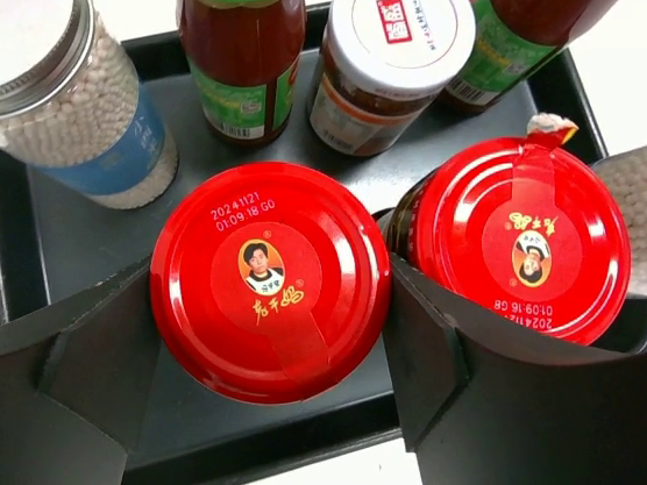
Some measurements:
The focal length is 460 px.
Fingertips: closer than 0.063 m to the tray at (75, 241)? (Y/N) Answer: N.
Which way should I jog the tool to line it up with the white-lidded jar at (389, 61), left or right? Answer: Right.
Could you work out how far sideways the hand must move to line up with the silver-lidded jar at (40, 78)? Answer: Left: 0.061 m.
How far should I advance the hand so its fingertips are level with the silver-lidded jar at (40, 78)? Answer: 0.021 m.
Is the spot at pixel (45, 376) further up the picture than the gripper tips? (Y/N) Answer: N.
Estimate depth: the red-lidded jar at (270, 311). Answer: 0.119 m.
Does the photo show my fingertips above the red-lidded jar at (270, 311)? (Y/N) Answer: Y.
